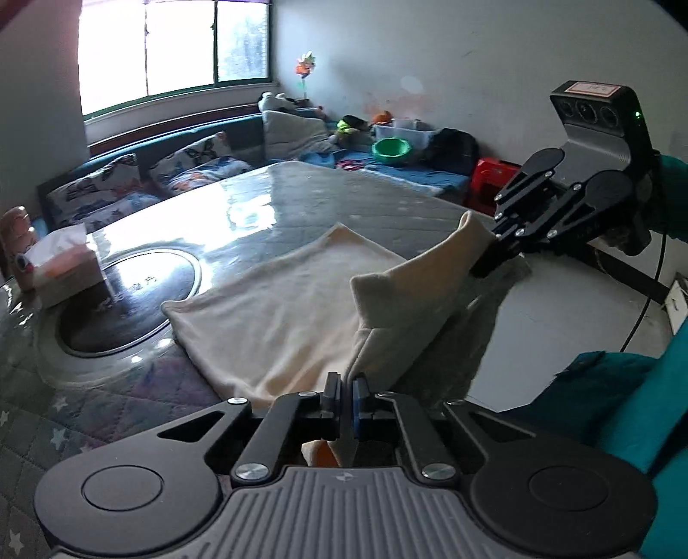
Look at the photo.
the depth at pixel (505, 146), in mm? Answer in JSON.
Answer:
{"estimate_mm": 1812}
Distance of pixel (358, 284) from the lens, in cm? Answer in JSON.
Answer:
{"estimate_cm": 16.2}
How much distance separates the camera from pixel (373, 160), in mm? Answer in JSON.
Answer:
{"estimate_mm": 2051}
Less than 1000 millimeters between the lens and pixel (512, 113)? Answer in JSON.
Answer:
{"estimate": false}
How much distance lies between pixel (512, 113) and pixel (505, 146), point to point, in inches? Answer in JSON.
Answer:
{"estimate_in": 9.9}
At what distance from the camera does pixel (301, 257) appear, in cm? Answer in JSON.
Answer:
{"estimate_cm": 41.6}
